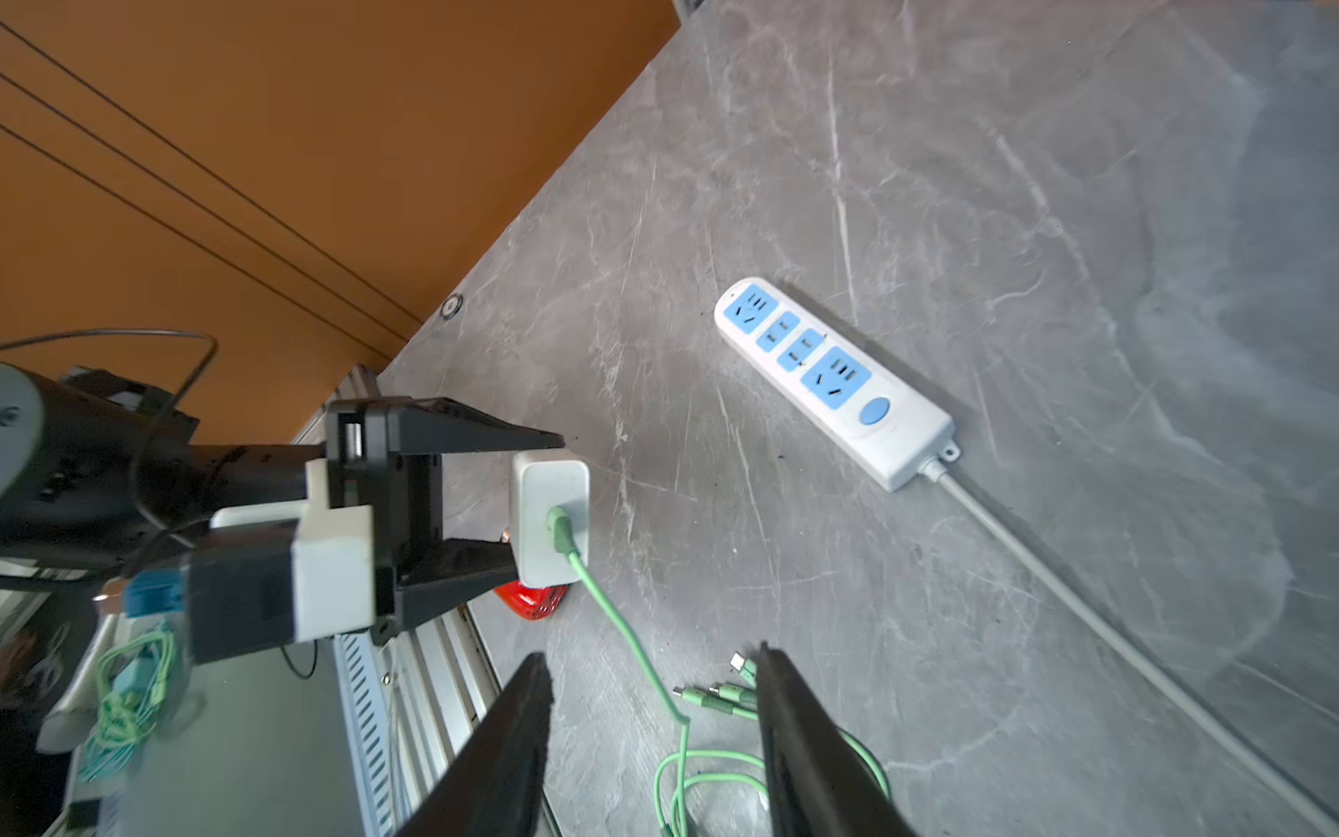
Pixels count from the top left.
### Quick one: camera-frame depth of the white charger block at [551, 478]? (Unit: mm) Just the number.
211

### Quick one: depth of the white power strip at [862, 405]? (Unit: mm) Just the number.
297

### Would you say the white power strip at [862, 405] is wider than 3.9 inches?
no

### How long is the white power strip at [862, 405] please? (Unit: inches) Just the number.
7.4

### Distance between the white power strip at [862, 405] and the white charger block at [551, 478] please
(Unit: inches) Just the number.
7.9

